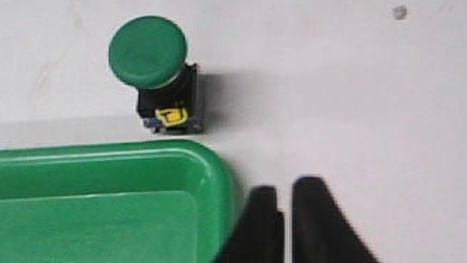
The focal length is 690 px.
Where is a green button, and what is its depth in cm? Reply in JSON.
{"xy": [148, 50], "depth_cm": 33.2}
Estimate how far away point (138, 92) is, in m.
0.350
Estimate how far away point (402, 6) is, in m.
0.424
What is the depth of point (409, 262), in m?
0.353
